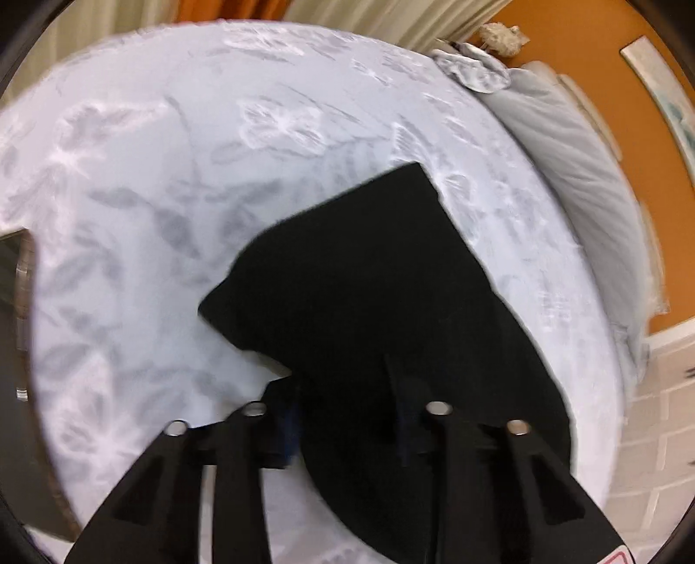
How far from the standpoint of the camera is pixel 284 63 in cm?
18.9

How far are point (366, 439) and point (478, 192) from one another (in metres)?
0.29

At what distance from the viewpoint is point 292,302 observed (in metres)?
0.12

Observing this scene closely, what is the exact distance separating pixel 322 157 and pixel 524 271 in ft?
0.88

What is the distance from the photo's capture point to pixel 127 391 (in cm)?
8.0

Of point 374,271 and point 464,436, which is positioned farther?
point 374,271

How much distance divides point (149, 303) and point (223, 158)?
0.307 ft

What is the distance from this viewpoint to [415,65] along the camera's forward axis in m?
0.38

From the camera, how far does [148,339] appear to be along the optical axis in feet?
0.30

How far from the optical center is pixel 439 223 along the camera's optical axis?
177 millimetres

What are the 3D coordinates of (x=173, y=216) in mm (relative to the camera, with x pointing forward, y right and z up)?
(111, -88, 38)

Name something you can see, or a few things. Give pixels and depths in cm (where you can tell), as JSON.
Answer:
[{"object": "black pants", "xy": [356, 282], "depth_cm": 13.7}, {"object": "pale blue flowered bedspread", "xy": [152, 174], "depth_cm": 10.9}, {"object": "orange wall", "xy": [608, 65]}]

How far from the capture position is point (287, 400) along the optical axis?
8.9 centimetres

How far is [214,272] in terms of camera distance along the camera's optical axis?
0.379 feet

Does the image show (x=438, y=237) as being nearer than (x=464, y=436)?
No

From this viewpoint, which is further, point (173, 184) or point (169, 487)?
point (173, 184)

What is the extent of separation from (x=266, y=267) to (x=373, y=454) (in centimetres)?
10.4

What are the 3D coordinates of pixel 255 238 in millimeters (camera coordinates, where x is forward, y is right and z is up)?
(125, -46, 26)
